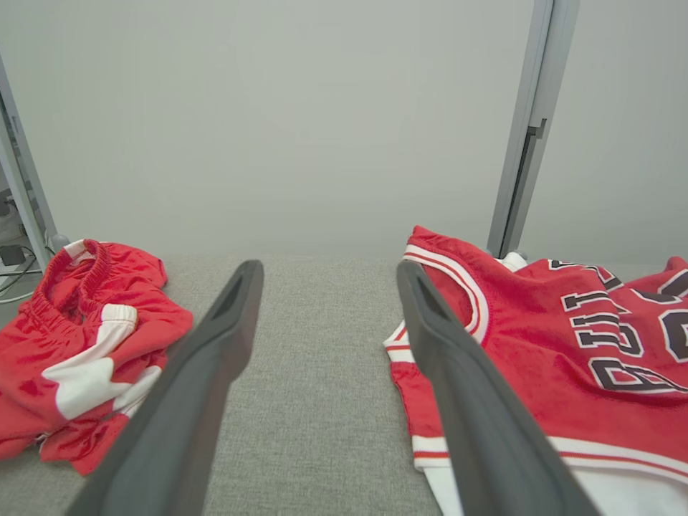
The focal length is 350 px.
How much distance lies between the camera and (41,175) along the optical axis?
723 millimetres

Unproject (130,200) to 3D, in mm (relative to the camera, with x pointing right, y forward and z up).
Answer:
(-458, 735, 123)

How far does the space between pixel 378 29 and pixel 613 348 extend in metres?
0.56

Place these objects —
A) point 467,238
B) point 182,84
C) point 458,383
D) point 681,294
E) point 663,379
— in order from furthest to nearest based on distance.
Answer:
1. point 467,238
2. point 182,84
3. point 681,294
4. point 663,379
5. point 458,383

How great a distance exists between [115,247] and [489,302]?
39.0 cm

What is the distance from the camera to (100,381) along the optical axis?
0.20m

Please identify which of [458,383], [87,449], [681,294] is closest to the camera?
[458,383]

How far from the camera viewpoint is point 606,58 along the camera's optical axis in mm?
553

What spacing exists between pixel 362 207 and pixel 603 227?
1.566 ft

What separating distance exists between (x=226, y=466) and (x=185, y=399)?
0.17 metres

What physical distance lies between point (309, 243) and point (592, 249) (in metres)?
0.58

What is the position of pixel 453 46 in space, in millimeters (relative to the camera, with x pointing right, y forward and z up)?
(180, 566, 350)

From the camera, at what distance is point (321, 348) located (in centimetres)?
28.2

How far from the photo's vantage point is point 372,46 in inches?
22.62

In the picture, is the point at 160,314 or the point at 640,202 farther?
the point at 640,202

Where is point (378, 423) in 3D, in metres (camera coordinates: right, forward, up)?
(0.021, 0.223, -0.105)

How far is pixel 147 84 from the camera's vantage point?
62.3 centimetres

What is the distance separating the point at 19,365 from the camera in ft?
0.75

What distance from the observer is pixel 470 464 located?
59 millimetres

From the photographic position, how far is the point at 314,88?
24.01 inches

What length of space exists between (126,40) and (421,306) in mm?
759

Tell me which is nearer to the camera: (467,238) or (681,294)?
(681,294)
